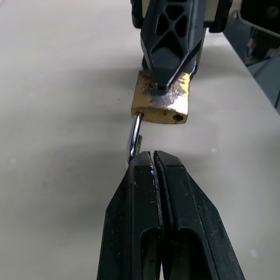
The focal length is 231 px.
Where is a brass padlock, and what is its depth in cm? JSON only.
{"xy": [160, 105], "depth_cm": 9.9}
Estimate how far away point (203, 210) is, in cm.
6.5
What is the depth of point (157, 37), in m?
0.10
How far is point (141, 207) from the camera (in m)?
0.06
